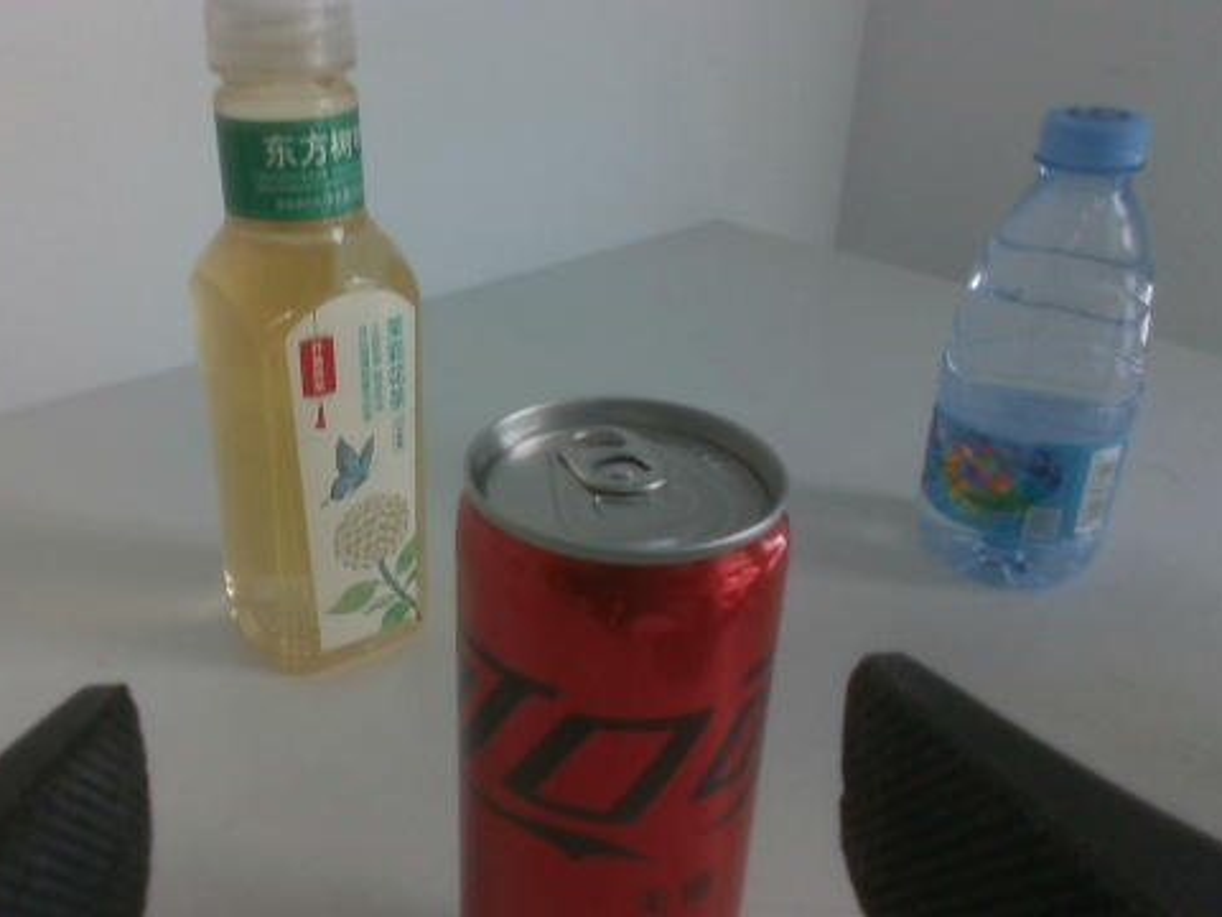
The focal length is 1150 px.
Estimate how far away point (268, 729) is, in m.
0.355
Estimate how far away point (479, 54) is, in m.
0.644
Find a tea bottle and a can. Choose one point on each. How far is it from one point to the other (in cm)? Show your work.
Tea bottle: pixel (306, 383), depth ≈ 33.0 cm
Can: pixel (619, 668), depth ≈ 17.2 cm
Offset across the image ≈ 8.8 cm
Depth offset = 33.0 − 17.2 = 15.8 cm
Total distance = √(offset across the image² + depth offset²) = √(8.8² + 15.8²) = 18.1 cm
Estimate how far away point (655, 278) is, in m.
0.753
